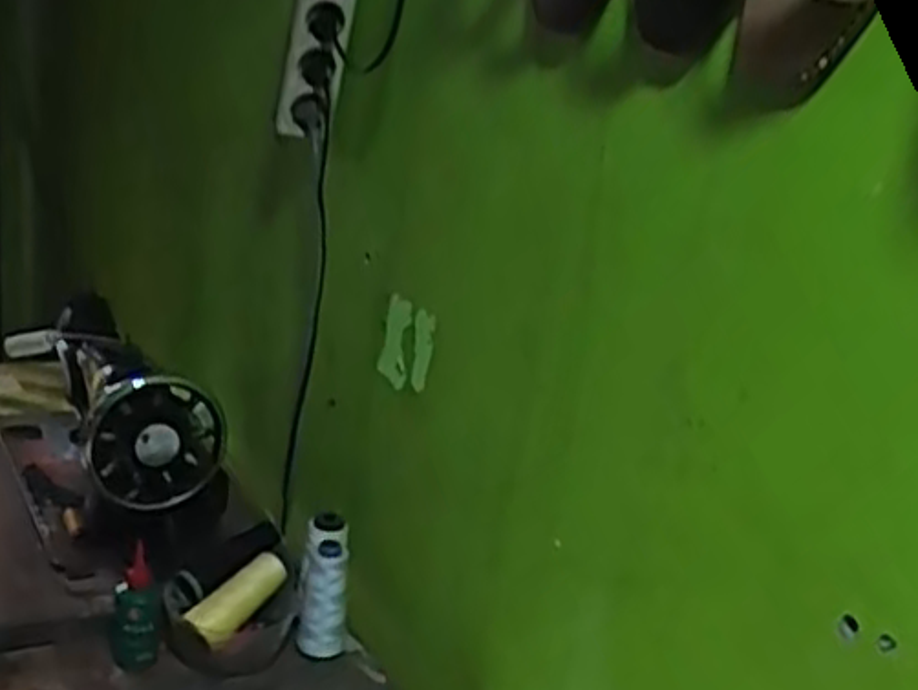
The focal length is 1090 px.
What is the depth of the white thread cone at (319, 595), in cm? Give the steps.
Edge pixels: (324, 512), (321, 660)
True size ≈ 14.1 cm
Apparent size = √((324 − 321)² + (660 − 512)²) = 148 px
Depth = focal length × true size ÷ apparent size = 1090 × 14.1 ÷ 148 = 103.8 cm
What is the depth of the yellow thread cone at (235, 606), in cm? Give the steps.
Edge pixels: (197, 634), (284, 564)
True size ≈ 10.5 cm
Apparent size = √((284 − 197)² + (634 − 564)²) = 112 px
Depth = focal length × true size ÷ apparent size = 1090 × 10.5 ÷ 112 = 102.2 cm
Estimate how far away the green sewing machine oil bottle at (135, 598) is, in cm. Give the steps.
Edge pixels: (137, 543), (137, 671)
True size ≈ 11.9 cm
Apparent size = 671 − 543 = 128 px
Depth = focal length × true size ÷ apparent size = 1090 × 11.9 ÷ 128 = 101.3 cm
